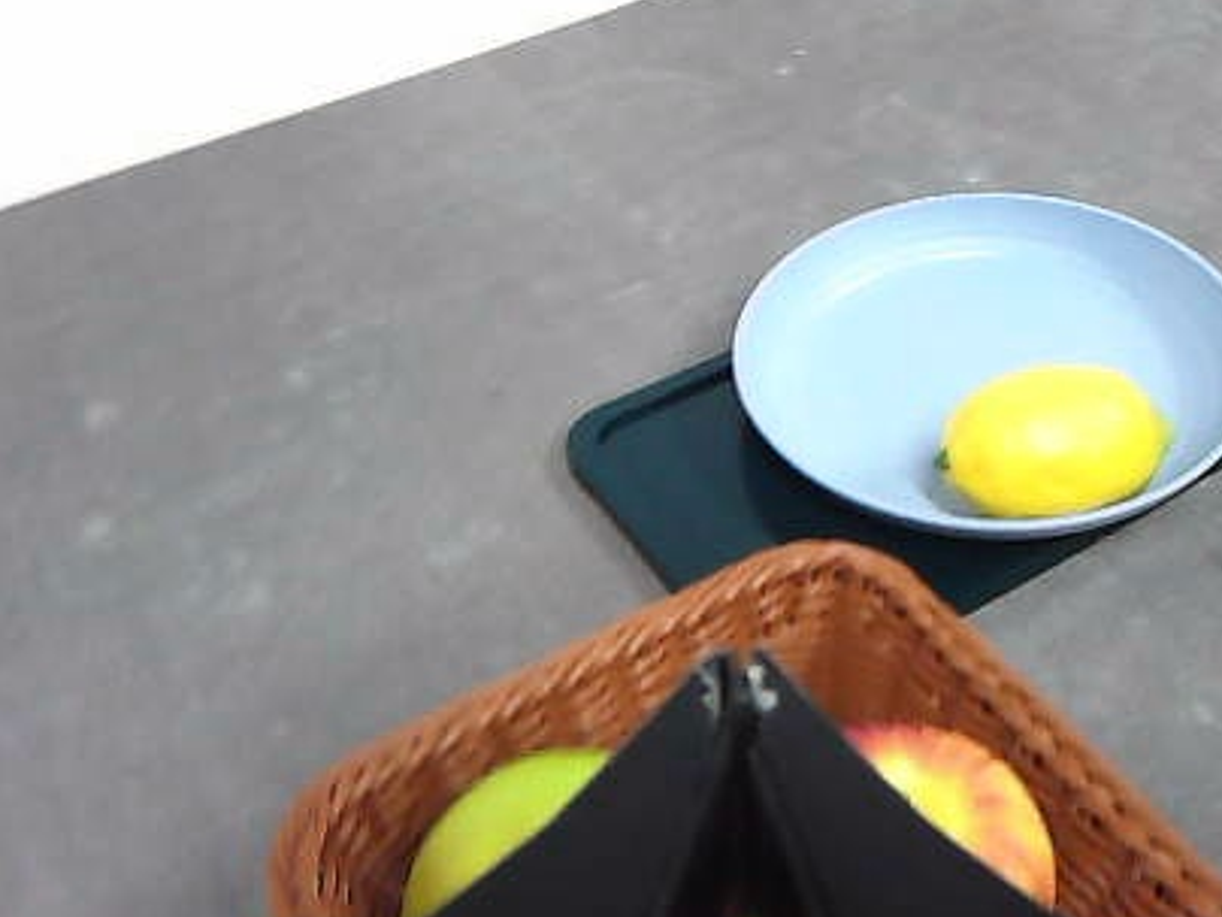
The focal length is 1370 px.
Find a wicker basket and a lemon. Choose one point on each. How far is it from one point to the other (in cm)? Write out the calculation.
Wicker basket: pixel (845, 615), depth ≈ 41.9 cm
Lemon: pixel (1054, 437), depth ≈ 46.3 cm
Offset across the image ≈ 9.2 cm
Depth offset = 46.3 − 41.9 = 4.4 cm
Total distance = √(offset across the image² + depth offset²) = √(9.2² + 4.4²) = 10.2 cm
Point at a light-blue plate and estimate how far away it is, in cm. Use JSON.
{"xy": [911, 301], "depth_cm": 60.7}
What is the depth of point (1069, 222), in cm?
61.5
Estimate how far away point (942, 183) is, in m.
0.684
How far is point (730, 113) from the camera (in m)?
0.746
